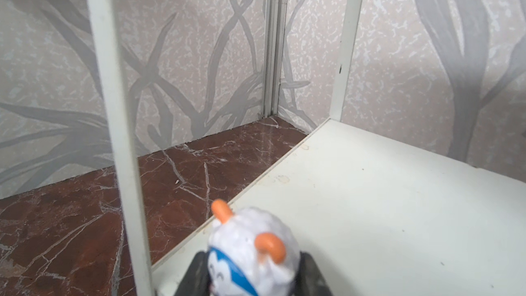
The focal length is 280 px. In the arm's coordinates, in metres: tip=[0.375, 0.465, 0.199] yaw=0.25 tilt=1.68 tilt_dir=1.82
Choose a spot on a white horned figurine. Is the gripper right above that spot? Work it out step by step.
White horned figurine: pixel (251, 263)
Going straight down, the gripper lands at: (245, 264)
Offset right in the image ≈ 0.001 m
Offset up in the image ≈ -0.014 m
Image right, in the arm's axes = (cos(yaw), sin(yaw)) = (cos(0.25), sin(0.25)) = (0.969, 0.247)
Image up, in the arm's axes = (-sin(yaw), cos(yaw)) = (-0.247, 0.969)
Move = offset right * image right + offset up * image up = 0.001 * (0.969, 0.247) + (-0.014) * (-0.247, 0.969) = (0.004, -0.013) m
Goal = tip + move = (0.375, 0.465) + (0.004, -0.013) = (0.379, 0.452) m
Distance to move = sqrt(0.004^2 + (-0.013)^2) = 0.014 m
Lined up (within 0.02 m)? 0.014 < 0.02, so yes
